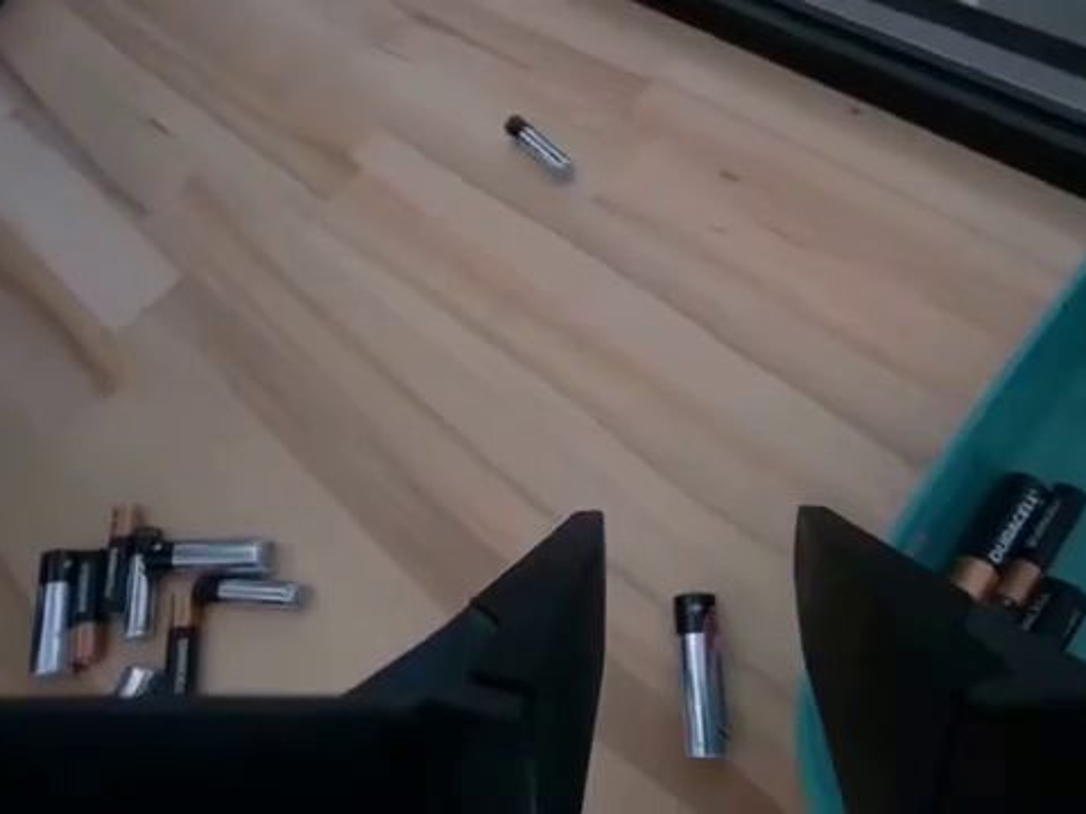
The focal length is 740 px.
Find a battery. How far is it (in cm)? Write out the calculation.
Pixel: (693, 607)
Edges: (694, 592), (709, 759)
Span in pixels = sqrt((709 - 694)^2 + (759 - 592)^2) = 168 px
True span ≈ 4.9 cm
Depth = focal length * true span / span in pixels = 740 * 4.9 / 168 = 21.6 cm
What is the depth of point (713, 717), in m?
0.223
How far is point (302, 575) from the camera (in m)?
0.278
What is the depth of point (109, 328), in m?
0.348
